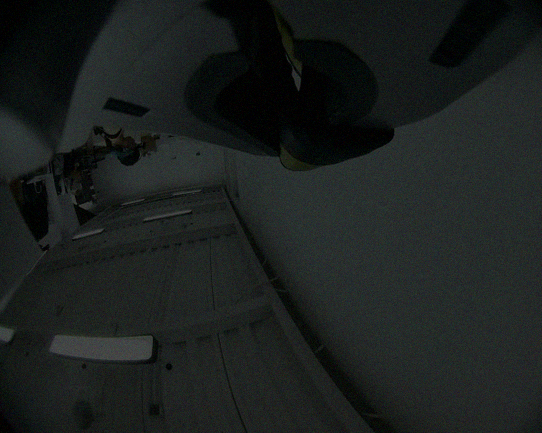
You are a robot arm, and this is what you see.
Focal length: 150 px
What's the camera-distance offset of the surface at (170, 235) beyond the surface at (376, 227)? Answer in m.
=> 2.34 metres
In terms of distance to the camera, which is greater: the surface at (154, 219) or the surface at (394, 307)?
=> the surface at (154, 219)
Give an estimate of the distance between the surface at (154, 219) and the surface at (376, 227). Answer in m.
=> 4.68 metres
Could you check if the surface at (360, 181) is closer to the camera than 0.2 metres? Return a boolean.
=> false
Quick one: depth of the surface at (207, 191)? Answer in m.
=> 4.94 metres
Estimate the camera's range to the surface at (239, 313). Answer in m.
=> 1.26 metres
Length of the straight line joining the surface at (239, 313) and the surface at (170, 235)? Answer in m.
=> 2.41 metres
